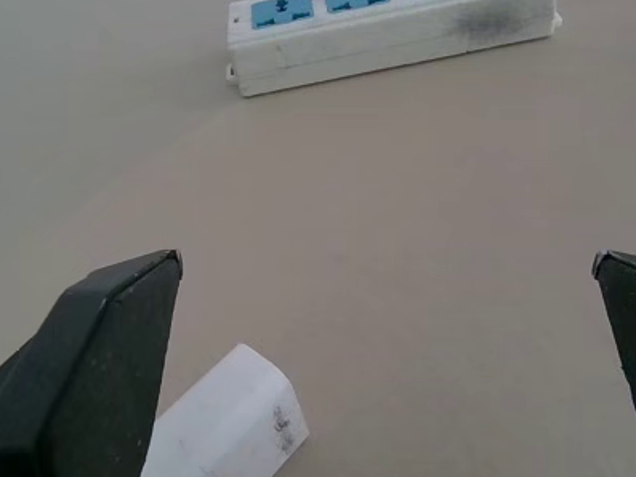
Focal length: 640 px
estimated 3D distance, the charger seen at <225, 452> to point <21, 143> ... 254 millimetres.
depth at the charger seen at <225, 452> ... 165 millimetres.
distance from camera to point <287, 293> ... 240 millimetres.
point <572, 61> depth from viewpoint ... 313 millimetres.
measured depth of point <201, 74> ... 368 millimetres.
